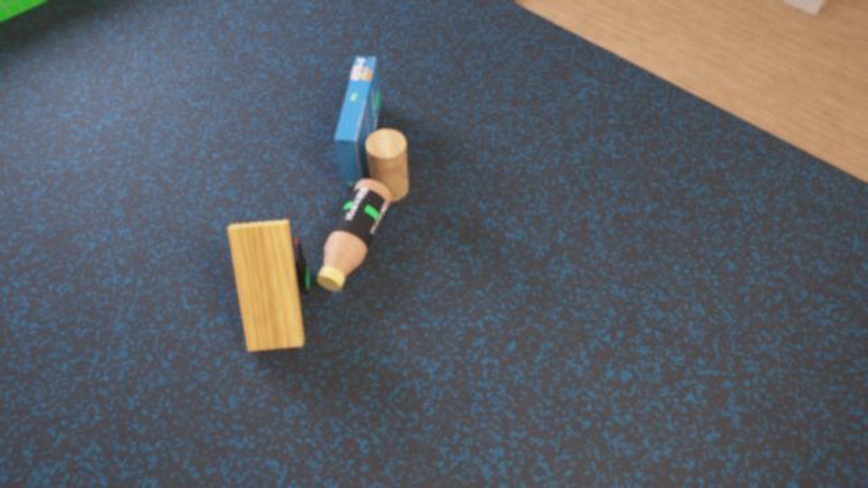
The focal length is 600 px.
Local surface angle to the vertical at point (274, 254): 40 degrees
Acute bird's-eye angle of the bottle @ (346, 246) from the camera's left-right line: 72 degrees
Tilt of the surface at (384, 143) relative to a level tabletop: 0 degrees
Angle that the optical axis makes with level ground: 55 degrees
